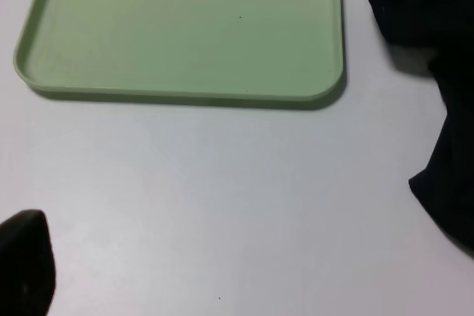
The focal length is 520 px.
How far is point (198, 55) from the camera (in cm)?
43.4
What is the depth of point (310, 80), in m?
0.42
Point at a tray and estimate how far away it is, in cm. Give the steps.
Position in the image: (201, 2)
Edges: (33, 3), (340, 3)
Size in the image = 340 − 33 = 307 px
True size ≈ 26.7 cm
Depth = focal length × true size / size in the image = 520 × 26.7 / 307 = 45.2 cm
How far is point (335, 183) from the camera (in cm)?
37.4
